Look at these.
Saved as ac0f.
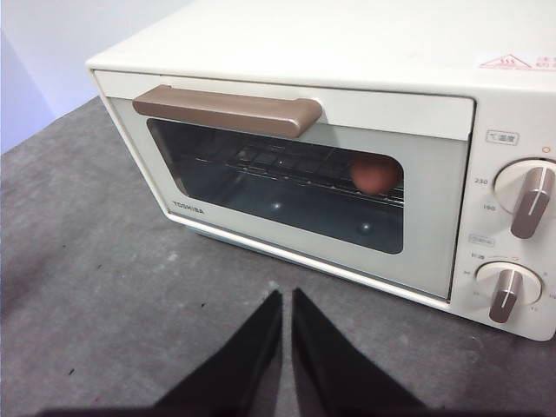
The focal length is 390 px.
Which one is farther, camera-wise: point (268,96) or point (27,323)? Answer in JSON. {"estimate": "point (27,323)"}
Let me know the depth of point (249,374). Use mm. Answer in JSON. {"estimate_mm": 75}
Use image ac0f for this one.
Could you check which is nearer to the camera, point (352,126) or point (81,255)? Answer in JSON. {"estimate": "point (352,126)"}
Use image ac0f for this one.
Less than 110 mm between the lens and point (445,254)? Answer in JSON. {"estimate": false}
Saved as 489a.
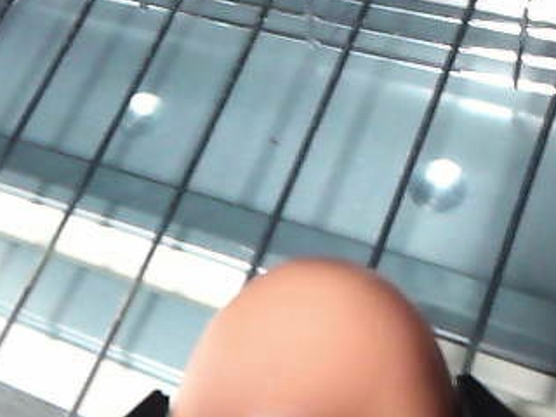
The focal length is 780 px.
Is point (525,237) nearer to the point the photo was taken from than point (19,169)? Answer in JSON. {"estimate": true}
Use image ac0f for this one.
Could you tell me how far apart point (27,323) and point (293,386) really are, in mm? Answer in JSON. {"estimate_mm": 277}
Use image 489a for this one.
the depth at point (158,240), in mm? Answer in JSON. {"estimate_mm": 211}
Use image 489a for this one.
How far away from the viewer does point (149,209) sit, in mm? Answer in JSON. {"estimate_mm": 232}
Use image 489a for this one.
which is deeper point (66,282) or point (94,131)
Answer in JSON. {"estimate": "point (94,131)"}
